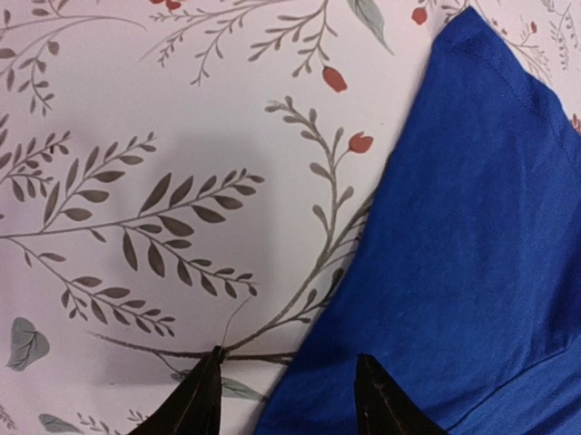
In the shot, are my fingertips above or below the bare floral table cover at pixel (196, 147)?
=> In the shot, the fingertips are below the bare floral table cover at pixel (196, 147).
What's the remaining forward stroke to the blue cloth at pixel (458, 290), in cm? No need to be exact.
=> Around 2 cm forward.
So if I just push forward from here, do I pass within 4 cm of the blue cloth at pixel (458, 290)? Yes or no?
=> no
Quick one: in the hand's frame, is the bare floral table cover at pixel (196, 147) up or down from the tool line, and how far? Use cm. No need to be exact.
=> You'd move 7 cm up.
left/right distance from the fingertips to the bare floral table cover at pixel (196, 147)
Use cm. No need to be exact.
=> Probably 3 cm to the left.
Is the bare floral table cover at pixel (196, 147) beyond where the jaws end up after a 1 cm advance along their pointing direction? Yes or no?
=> yes
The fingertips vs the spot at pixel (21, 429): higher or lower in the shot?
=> In the shot, the fingertips appear higher than the spot at pixel (21, 429).
